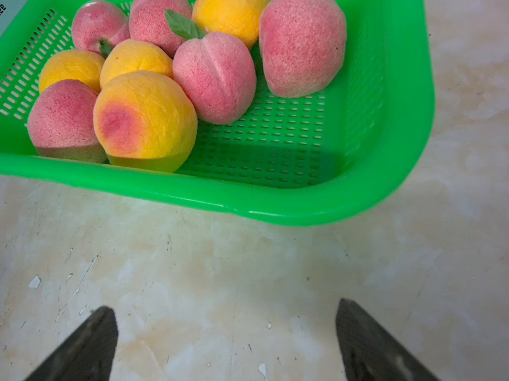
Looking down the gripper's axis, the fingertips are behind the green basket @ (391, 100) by 7.5 centimeters.
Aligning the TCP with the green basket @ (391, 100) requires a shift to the right.
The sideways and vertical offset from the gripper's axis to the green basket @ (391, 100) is 8.3 centimeters to the right and 5.5 centimeters up.
